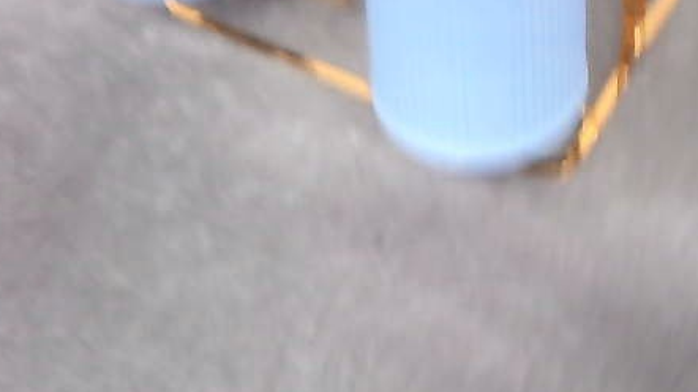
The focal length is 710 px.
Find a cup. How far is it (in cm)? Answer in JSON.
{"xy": [476, 38], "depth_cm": 21.9}
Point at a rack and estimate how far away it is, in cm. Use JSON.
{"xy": [619, 68], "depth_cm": 31.4}
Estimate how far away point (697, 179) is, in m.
0.293
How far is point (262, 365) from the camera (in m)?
0.279
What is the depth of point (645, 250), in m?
0.283
